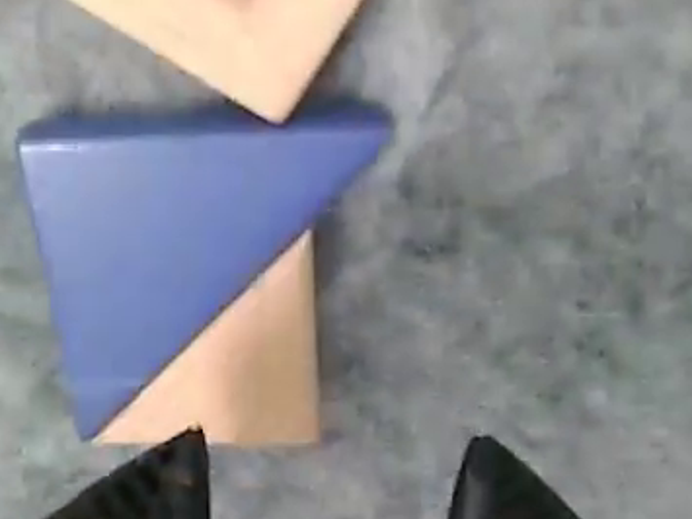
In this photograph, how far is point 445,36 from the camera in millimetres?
112

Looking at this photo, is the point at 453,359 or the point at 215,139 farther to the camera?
the point at 453,359

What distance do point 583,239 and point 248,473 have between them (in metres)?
0.06

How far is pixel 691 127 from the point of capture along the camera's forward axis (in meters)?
0.12

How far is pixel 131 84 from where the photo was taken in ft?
0.37

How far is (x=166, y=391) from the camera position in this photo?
0.420ft

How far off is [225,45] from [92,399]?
5.6 cm

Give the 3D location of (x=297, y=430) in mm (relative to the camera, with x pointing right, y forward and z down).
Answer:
(-7, 131, 26)

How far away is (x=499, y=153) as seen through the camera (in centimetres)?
11.8

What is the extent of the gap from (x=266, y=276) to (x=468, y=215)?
2.9 centimetres

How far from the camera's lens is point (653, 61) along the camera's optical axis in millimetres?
114

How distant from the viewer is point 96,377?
12.5 centimetres

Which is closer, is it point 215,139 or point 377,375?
point 215,139

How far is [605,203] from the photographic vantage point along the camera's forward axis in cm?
12.2

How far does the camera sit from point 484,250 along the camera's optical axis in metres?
0.12

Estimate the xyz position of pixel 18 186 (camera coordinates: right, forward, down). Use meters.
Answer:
(-0.045, 0.119, -0.010)

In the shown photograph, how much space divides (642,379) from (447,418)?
29mm

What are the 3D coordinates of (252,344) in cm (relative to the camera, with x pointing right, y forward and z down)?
(-1.3, 12.5, 1.2)

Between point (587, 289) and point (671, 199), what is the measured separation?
16mm

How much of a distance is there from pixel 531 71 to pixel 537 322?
3.6cm
